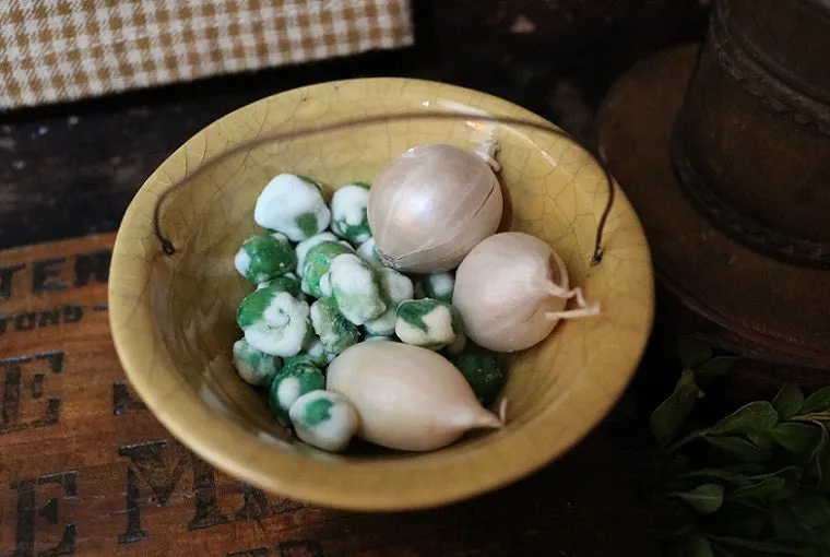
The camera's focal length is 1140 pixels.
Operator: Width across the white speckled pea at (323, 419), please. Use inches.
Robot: 0.4 in
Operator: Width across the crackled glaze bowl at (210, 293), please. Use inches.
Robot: 3.7 in
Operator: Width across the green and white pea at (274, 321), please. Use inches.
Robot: 0.4 in
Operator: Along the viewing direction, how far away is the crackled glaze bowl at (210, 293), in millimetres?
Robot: 211 mm
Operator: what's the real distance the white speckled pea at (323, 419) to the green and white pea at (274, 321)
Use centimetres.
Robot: 2.3 cm
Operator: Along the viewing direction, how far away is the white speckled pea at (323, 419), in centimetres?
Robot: 18.6 cm
